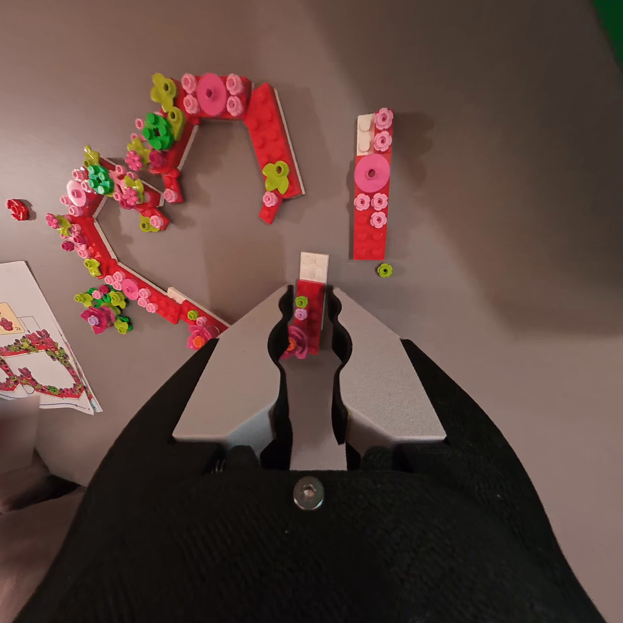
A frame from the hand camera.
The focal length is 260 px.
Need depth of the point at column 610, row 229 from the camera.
4.3 inches from the camera.
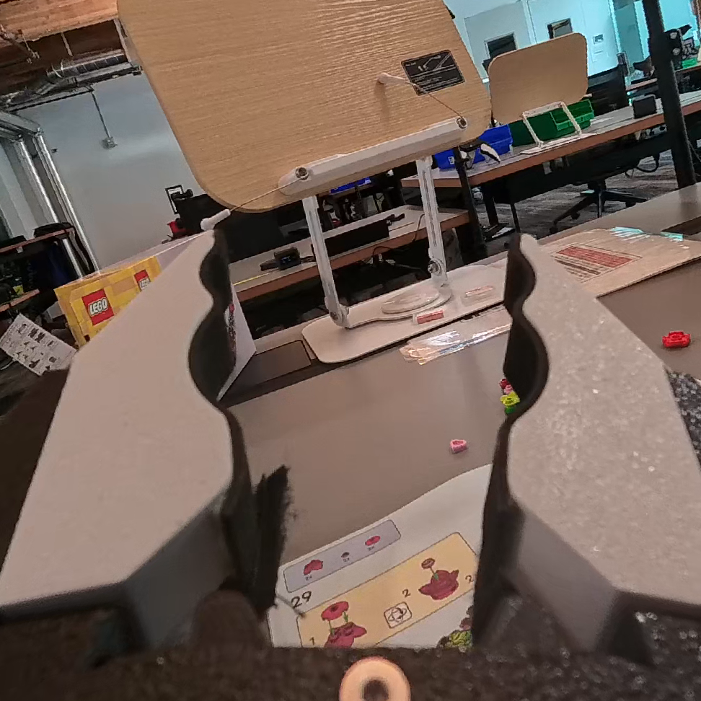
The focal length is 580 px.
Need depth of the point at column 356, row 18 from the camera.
21.7 inches from the camera.
